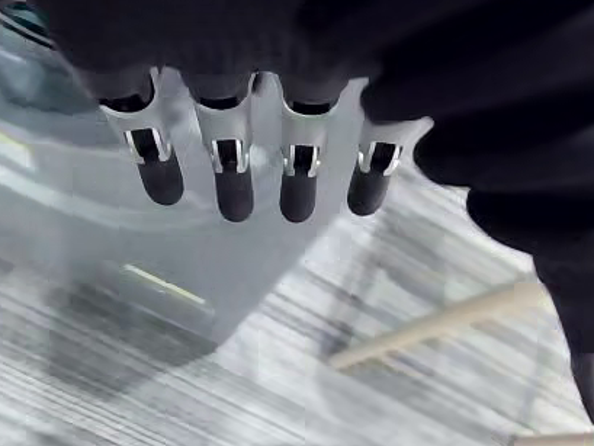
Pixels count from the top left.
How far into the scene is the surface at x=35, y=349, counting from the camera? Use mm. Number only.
542
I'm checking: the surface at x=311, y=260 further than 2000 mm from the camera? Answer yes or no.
no
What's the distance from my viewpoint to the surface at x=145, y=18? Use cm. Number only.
7.3
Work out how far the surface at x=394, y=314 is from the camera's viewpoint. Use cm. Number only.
70.2
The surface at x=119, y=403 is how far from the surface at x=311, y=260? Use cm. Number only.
33.9
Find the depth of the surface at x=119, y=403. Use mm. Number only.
541
